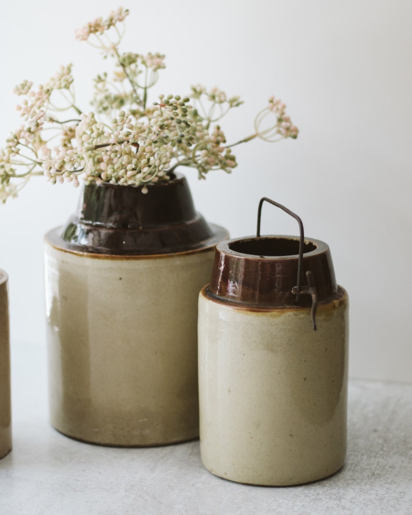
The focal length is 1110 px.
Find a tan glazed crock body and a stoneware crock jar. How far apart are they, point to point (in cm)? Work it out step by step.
Tan glazed crock body: at (128, 322), depth ≈ 100.8 cm
Stoneware crock jar: at (273, 362), depth ≈ 92.0 cm
Gap in the image plane ≈ 13.0 cm
Depth gap = 100.8 - 92.0 = 8.8 cm
Straight-line distance = sqrt(gap in the image plane^2 + depth gap^2) = sqrt(13.0^2 + 8.8^2) = 15.7 cm
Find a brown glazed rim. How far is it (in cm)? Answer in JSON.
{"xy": [136, 222], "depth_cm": 100.9}
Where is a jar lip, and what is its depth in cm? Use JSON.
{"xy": [265, 245], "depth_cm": 99.5}
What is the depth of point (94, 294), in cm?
100.7
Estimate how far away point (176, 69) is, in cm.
120.2
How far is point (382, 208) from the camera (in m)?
1.150
